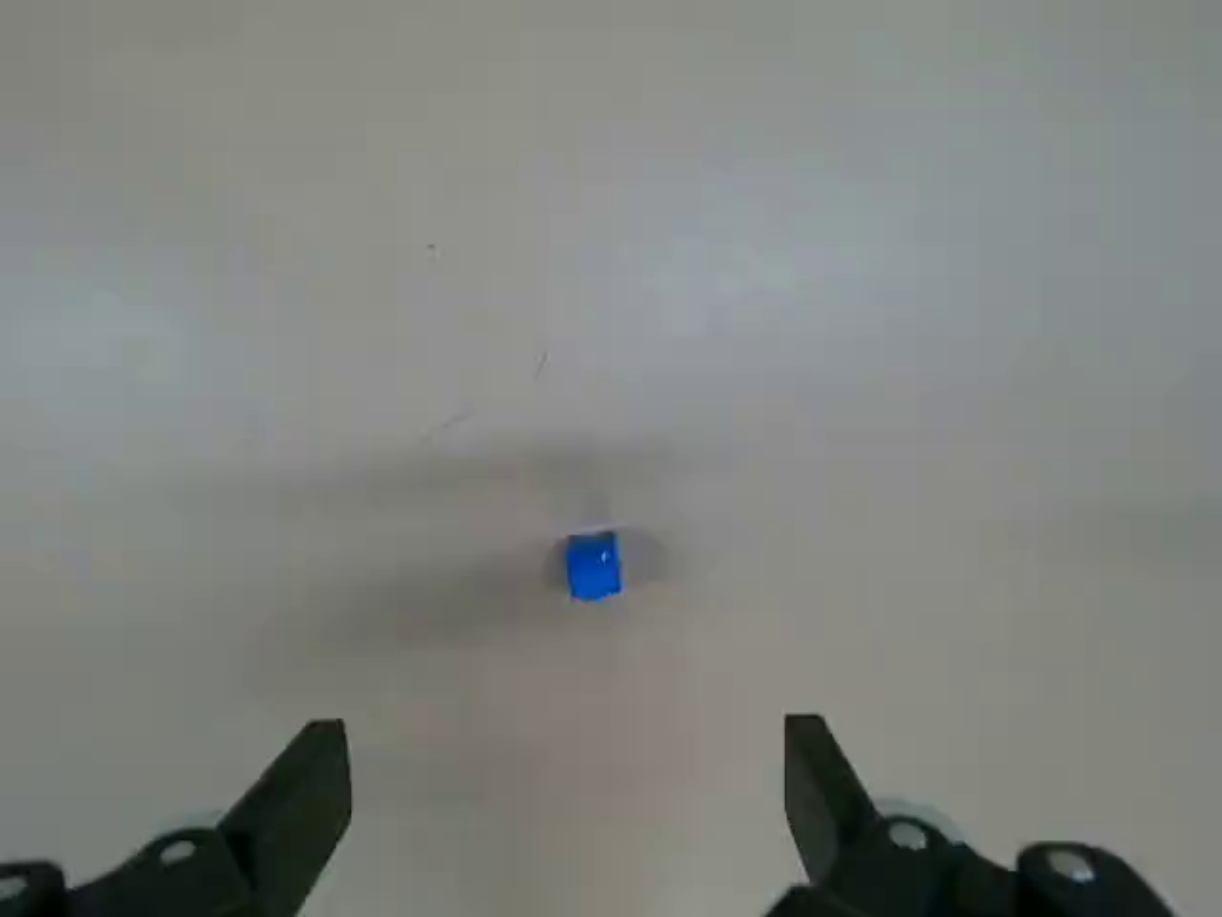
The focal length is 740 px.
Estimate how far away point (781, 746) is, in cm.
47.8
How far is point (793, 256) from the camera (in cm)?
43.8
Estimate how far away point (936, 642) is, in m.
0.467
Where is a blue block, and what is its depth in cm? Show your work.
Location: (592, 554)
Edges: (589, 535), (596, 599)
Size in pixels = √((596 − 589)² + (599 − 535)²) = 64 px
True size ≈ 4.0 cm
Depth = focal length × true size ÷ size in pixels = 740 × 4.0 ÷ 64 = 46.2 cm
